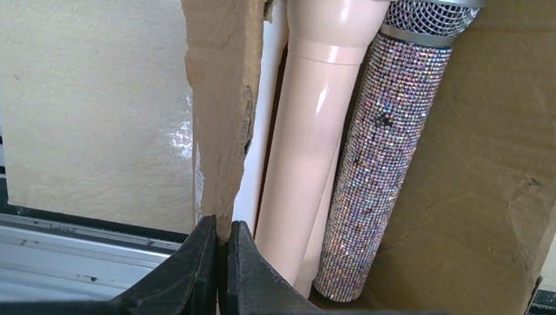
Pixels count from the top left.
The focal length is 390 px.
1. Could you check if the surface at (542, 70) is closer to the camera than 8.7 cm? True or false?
False.
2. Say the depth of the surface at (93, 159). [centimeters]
Around 31.5 cm.
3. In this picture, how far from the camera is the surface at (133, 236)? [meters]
Around 0.343 m.
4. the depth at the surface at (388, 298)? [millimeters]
Around 277 mm.
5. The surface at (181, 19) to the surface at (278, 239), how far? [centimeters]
Around 17.0 cm.
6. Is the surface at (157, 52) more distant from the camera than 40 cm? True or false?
False.
